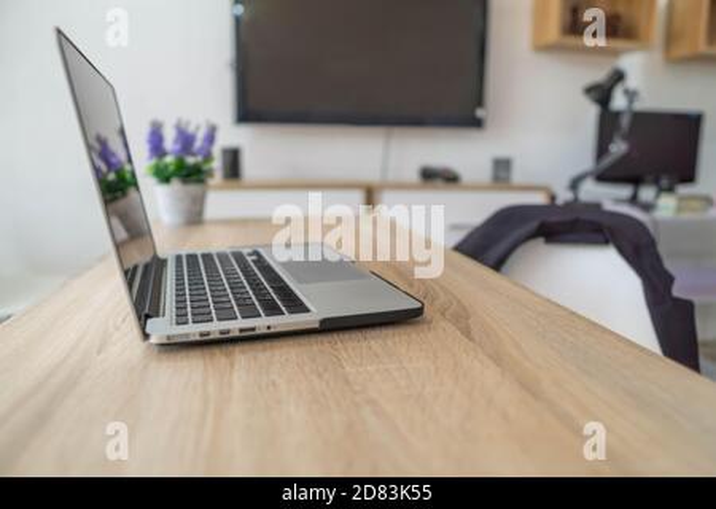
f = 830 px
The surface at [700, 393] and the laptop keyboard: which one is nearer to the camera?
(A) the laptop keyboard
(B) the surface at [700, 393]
(B) the surface at [700, 393]
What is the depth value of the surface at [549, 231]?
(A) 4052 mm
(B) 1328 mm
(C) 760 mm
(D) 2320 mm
(C) 760 mm
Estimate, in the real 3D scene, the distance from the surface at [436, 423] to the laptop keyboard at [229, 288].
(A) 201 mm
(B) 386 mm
(A) 201 mm
